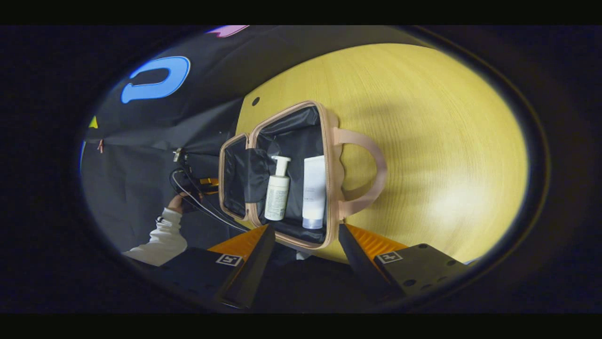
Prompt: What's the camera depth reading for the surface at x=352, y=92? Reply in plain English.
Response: The z-distance from the camera to the surface at x=352, y=92 is 0.234 m.

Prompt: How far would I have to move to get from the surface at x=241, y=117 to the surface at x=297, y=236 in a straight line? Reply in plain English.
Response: The segment joining the surface at x=241, y=117 and the surface at x=297, y=236 has a length of 0.632 m.

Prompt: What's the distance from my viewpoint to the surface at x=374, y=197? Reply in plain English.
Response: In camera coordinates, the surface at x=374, y=197 has a depth of 0.186 m.

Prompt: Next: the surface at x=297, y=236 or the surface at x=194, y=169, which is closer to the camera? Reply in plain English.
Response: Of the surface at x=297, y=236 and the surface at x=194, y=169, the one in front from the camera's view is the surface at x=297, y=236.

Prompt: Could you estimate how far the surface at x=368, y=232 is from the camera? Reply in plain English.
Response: Relative to the camera, the surface at x=368, y=232 sits at a depth of 0.118 m.

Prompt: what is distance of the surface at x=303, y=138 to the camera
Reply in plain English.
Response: The z-distance from the camera to the surface at x=303, y=138 is 0.309 m.

